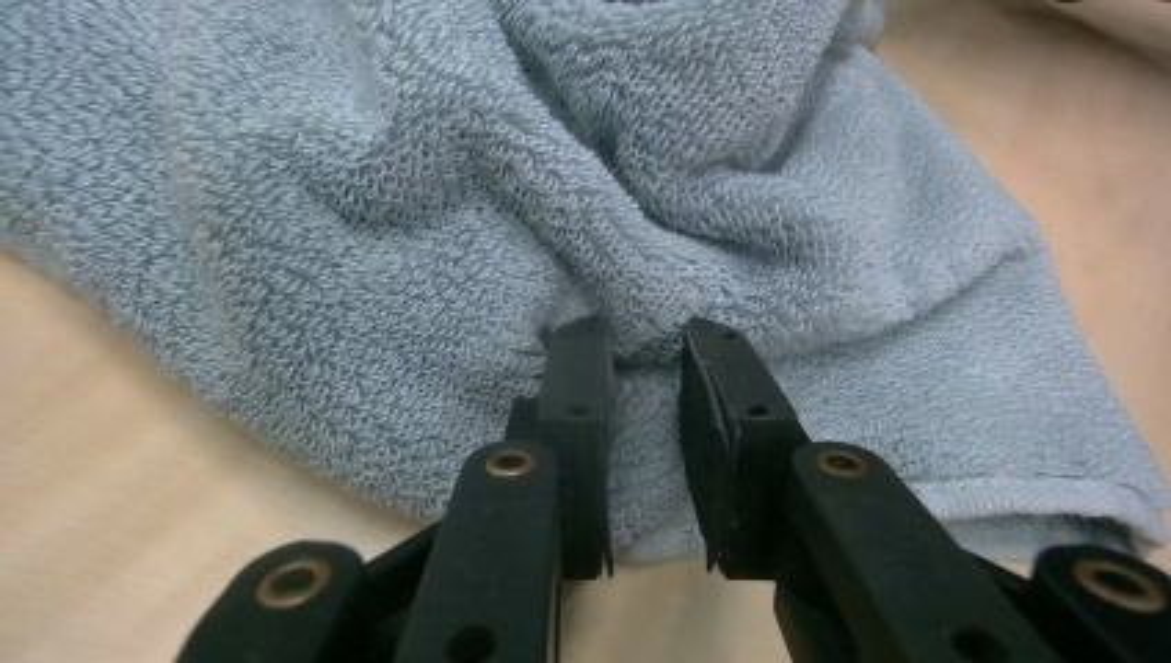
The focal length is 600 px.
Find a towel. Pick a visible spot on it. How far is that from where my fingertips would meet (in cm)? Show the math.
Where the fingertips would meet: at (636, 371), depth ≈ 11.4 cm
Towel: at (415, 208), depth ≈ 9.9 cm
Forward = object depth − fingertip depth = 9.9 − 11.4 = -1.5 cm
Right of the fingertips ≈ -3.8 cm
Down from the fingertips ≈ -2.8 cm
Distance = √(forward² + right² + down²) = √((-1.5)² + (-3.8)² + (-2.8)²) = 5.0 cm
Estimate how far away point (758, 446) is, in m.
0.072
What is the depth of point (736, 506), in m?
0.074
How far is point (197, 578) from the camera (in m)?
0.088
